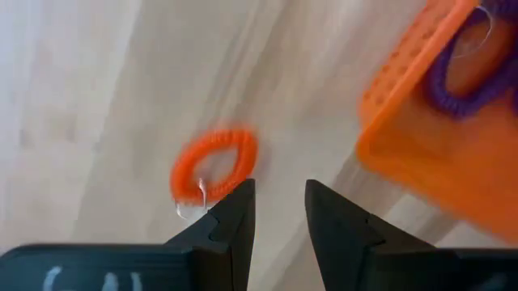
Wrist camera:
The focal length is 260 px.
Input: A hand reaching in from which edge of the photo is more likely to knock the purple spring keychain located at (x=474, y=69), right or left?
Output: Right.
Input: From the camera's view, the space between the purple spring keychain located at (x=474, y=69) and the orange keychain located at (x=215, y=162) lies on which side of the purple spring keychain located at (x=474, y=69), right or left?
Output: Left.
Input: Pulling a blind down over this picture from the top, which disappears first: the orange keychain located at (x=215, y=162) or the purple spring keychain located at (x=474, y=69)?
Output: The purple spring keychain.
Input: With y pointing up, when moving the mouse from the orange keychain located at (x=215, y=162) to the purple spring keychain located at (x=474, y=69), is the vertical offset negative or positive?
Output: Positive.
